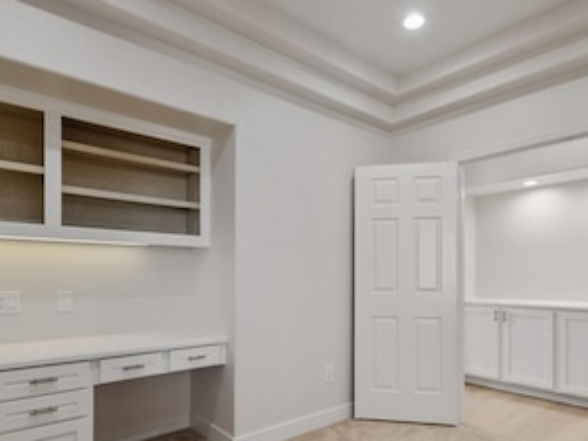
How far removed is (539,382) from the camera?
13.1ft

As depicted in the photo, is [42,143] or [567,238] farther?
[567,238]

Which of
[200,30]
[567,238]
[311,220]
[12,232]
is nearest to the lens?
[12,232]

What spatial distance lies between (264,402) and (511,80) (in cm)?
295

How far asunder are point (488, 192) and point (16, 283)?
15.7ft

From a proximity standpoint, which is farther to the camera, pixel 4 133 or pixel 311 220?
pixel 311 220

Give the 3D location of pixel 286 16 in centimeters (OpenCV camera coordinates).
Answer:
(-4, -132, 310)

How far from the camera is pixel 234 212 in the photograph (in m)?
3.02

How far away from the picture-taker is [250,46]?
10.1 ft

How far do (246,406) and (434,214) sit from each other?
212 cm

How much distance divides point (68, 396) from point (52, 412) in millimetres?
104

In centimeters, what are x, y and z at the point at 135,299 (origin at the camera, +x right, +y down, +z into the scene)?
(-115, 61, 312)

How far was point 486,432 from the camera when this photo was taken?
3.10 m

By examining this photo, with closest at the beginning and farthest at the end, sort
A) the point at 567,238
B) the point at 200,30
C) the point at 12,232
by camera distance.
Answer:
the point at 12,232 < the point at 200,30 < the point at 567,238

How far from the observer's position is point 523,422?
3342 millimetres

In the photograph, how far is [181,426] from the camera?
3.23 meters

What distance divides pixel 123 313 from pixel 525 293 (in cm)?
425

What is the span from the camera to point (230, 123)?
3.07 meters

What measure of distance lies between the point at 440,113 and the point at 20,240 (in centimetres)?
332

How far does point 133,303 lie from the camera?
3.10 metres

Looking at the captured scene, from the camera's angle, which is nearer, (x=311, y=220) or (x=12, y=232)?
(x=12, y=232)

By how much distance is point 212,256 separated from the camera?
10.5 ft

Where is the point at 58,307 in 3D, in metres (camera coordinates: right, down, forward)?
(-1.53, 0.60, 2.81)
